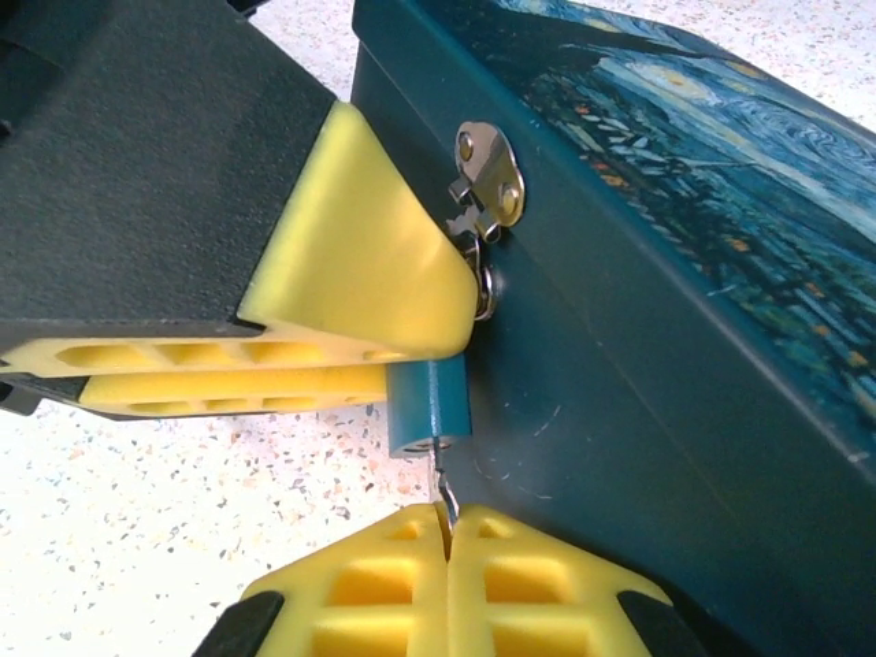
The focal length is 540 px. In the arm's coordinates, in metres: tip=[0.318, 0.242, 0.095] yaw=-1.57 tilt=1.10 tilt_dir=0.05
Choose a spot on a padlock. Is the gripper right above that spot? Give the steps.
Padlock: at (427, 403)
Going straight down, the gripper lands at: (474, 613)
Offset right in the picture ≈ -0.001 m
Offset up in the picture ≈ 0.015 m
Picture right, in the arm's axes = (cos(yaw), sin(yaw)) = (cos(-1.57), sin(-1.57)) = (0.001, -1.000)
Picture up, in the arm's axes = (-sin(yaw), cos(yaw)) = (1.000, 0.001)
Move = offset right · picture right + offset up · picture up = -0.001 · (0.001, -1.000) + 0.015 · (1.000, 0.001) = (0.015, 0.001) m
New position = tip + move = (0.318, 0.242) + (0.015, 0.001) = (0.333, 0.243) m
Length of the move = √(0.015² + 0.001²) = 0.015 m
Lined up (within 0.02 m)? 0.015 < 0.02, so yes
